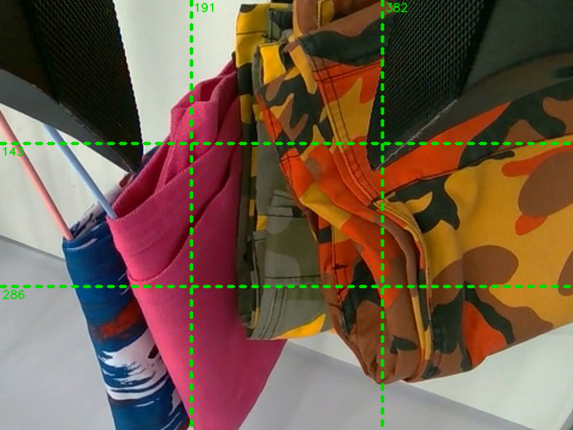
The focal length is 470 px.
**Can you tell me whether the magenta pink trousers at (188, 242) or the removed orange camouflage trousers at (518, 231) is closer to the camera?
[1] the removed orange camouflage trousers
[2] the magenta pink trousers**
2

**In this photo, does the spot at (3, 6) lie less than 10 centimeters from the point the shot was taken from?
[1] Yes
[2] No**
1

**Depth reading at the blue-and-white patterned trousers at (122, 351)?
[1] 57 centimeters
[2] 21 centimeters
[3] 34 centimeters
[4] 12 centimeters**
3

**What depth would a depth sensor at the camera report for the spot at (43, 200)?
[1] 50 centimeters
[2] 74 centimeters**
2

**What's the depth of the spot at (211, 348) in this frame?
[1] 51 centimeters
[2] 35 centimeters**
2

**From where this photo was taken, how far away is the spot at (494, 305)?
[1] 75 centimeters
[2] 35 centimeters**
2

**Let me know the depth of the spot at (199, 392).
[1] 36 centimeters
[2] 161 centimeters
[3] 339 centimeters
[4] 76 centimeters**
1

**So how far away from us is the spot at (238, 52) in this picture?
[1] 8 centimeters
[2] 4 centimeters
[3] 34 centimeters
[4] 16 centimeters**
3

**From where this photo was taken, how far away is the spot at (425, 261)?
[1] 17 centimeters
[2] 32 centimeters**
2

